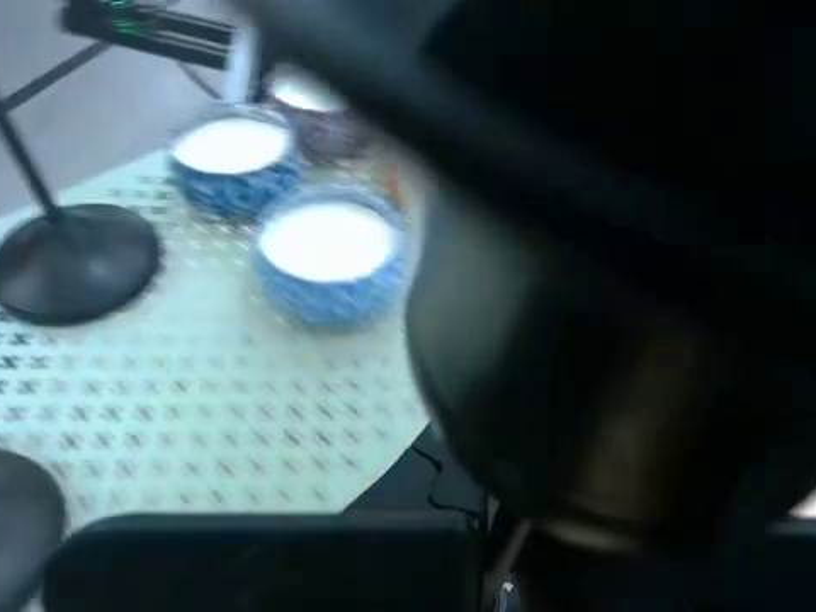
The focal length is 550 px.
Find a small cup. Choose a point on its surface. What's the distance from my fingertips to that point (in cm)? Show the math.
Where the fingertips would meet: at (493, 401), depth ≈ 10.9 cm
Small cup: at (237, 170), depth ≈ 25.2 cm
Forward = object depth − fingertip depth = 25.2 − 10.9 = 14.3 cm
Right of the fingertips ≈ -10.4 cm
Down from the fingertips ≈ -8.1 cm
Distance = √(forward² + right² + down²) = √(14.3² + (-10.4)² + (-8.1)²) = 19.4 cm
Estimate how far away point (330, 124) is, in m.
0.281
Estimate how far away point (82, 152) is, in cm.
173.7
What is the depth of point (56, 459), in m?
0.193
